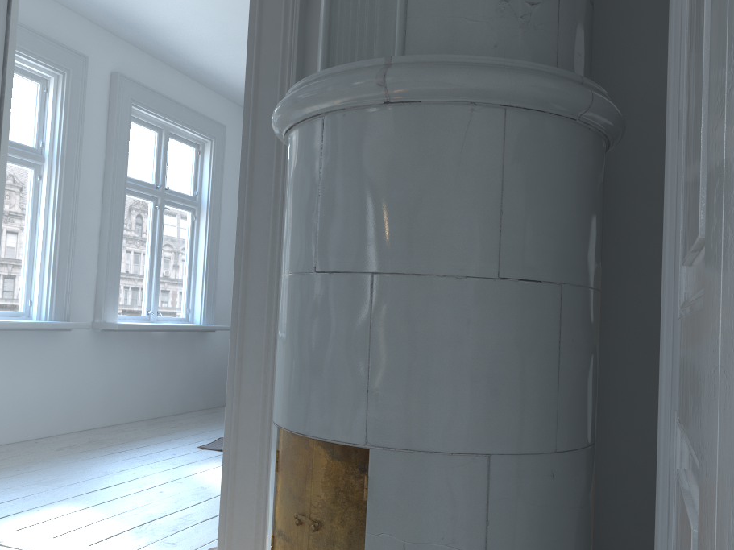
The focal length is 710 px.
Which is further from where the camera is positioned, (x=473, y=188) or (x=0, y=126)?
(x=0, y=126)

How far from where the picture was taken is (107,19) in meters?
4.86

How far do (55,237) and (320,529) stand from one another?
12.5ft

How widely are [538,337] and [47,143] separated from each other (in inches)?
163

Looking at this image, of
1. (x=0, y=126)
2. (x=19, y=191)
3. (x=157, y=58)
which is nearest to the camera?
(x=0, y=126)

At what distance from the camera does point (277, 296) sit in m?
2.03

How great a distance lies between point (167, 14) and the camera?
4720mm

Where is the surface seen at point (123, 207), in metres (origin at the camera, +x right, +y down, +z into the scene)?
(-1.76, -0.49, 5.15)

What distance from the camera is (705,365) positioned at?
49 centimetres

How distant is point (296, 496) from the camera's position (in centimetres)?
139

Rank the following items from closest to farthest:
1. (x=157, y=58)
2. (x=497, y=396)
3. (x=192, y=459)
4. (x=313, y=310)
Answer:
(x=497, y=396) → (x=313, y=310) → (x=192, y=459) → (x=157, y=58)

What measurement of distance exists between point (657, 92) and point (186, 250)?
4.91 meters

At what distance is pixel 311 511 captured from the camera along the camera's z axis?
1353mm

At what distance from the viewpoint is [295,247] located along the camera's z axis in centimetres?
146

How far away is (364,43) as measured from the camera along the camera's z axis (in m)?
1.57

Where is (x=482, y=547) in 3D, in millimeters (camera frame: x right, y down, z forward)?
(202, 479, 1252)

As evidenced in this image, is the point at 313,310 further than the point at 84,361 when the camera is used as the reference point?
No

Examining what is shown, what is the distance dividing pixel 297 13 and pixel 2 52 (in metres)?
1.52

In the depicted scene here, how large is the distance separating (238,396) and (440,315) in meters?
0.97

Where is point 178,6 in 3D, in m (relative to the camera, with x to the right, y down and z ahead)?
(-1.21, -1.73, 4.60)

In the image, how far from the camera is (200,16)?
4.74 m

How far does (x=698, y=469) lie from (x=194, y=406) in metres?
5.95

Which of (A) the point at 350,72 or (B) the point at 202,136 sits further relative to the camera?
(B) the point at 202,136
